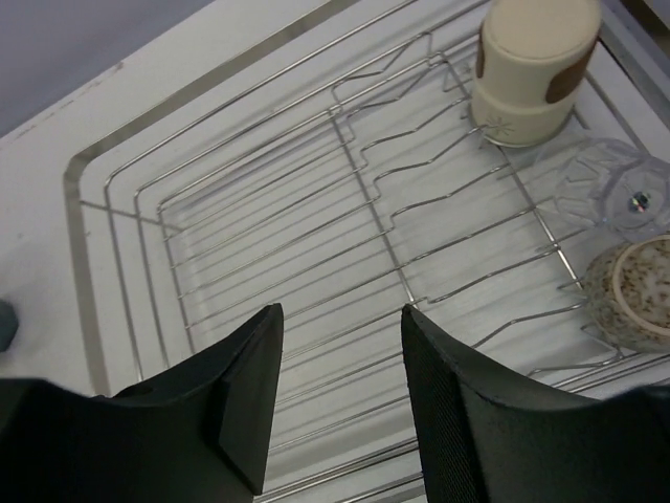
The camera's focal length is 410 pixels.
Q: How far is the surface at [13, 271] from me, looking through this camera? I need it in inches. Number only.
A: 18.8
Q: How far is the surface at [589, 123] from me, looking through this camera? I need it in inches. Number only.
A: 12.9
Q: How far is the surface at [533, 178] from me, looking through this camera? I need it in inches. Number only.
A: 12.9
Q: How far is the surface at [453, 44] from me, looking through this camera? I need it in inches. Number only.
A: 14.8
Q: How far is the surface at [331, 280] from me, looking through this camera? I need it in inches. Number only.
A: 14.1
